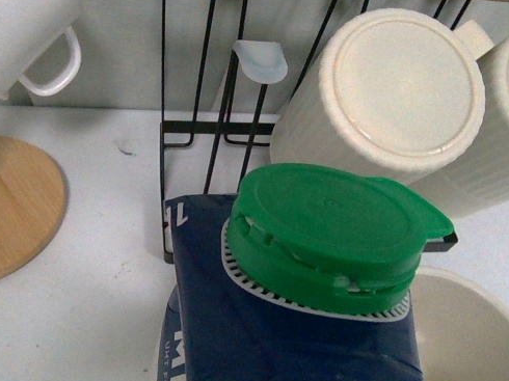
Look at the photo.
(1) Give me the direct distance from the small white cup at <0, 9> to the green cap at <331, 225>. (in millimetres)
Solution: Approx. 189 mm.
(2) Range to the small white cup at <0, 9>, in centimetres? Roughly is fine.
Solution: Approx. 19 cm.
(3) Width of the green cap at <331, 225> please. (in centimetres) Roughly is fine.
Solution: Approx. 4 cm.
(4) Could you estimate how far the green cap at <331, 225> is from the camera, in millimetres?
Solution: Approx. 77 mm.
